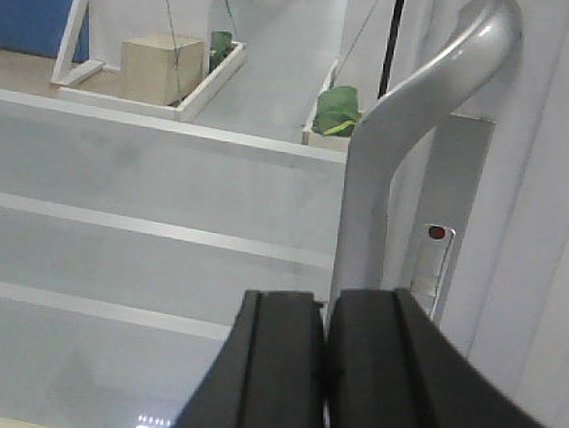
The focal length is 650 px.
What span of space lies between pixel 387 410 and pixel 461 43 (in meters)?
0.247

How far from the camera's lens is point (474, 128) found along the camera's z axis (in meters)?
0.329

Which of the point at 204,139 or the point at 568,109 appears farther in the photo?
the point at 204,139

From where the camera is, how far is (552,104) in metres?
0.307

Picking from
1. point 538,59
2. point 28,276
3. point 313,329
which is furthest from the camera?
point 28,276

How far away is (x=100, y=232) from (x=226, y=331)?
0.308 feet

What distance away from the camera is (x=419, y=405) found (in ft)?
0.276

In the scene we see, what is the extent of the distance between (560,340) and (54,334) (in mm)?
301

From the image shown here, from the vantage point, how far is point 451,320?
391mm

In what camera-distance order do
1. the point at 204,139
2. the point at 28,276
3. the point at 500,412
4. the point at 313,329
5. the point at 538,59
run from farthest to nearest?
the point at 28,276 > the point at 204,139 > the point at 538,59 > the point at 313,329 > the point at 500,412

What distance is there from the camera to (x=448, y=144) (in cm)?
33.5

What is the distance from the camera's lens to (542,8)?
0.967ft

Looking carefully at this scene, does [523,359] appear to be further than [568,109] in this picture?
Yes

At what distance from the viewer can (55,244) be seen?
38.9cm

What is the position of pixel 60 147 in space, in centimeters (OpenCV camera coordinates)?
(-12.4, -3.7, 36.6)

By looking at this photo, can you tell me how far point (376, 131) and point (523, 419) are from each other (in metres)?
0.236

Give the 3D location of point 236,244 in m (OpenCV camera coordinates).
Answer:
(-0.029, 0.017, 0.380)

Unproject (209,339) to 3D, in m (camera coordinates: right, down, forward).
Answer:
(-0.045, 0.074, 0.394)

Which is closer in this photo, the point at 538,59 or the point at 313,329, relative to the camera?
the point at 313,329

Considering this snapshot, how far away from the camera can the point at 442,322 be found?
1.299 ft

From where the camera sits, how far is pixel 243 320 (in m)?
0.107

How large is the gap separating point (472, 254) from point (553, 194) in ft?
0.190

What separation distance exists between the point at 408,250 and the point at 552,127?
0.371 ft
